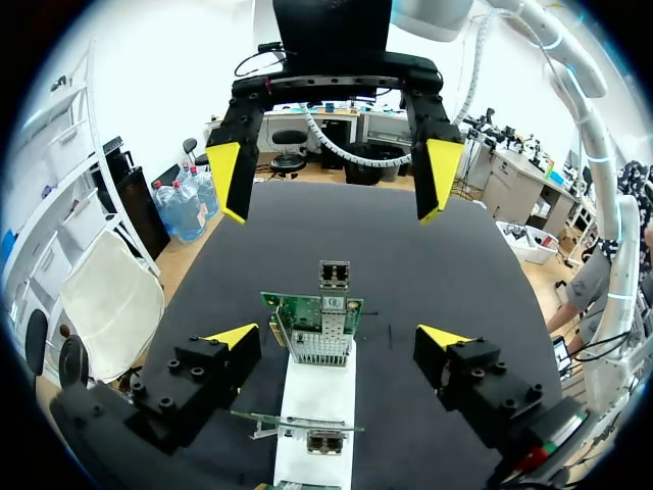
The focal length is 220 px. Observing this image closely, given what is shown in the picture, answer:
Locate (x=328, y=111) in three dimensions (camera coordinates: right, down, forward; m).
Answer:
(-0.086, -1.429, 1.898)

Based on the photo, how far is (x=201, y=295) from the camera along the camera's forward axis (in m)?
0.29

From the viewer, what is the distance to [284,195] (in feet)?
1.66

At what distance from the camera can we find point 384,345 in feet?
0.84

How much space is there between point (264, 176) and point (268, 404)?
2.49 meters

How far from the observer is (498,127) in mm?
1290

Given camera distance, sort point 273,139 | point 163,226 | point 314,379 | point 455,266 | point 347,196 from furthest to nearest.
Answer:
point 273,139
point 163,226
point 347,196
point 455,266
point 314,379

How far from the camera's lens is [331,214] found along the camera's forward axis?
45.3 centimetres

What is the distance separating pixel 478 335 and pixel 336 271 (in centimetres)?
28.0

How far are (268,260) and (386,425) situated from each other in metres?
0.30

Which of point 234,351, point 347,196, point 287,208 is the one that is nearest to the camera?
point 234,351

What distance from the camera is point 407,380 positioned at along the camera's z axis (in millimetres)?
219

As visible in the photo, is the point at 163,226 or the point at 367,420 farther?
the point at 163,226

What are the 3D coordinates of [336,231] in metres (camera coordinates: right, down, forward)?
(0.000, -0.036, 0.416)

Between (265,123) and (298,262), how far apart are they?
2931 mm

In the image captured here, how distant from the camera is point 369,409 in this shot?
19.3 centimetres

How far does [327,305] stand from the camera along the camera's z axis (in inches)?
5.37

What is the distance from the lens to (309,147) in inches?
101.94

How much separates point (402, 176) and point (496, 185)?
47.40 inches

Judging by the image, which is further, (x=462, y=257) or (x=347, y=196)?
(x=347, y=196)

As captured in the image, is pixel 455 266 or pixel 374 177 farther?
pixel 374 177

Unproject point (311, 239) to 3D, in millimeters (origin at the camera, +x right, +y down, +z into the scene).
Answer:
(-46, -19, 396)

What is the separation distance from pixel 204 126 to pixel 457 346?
2.89 metres
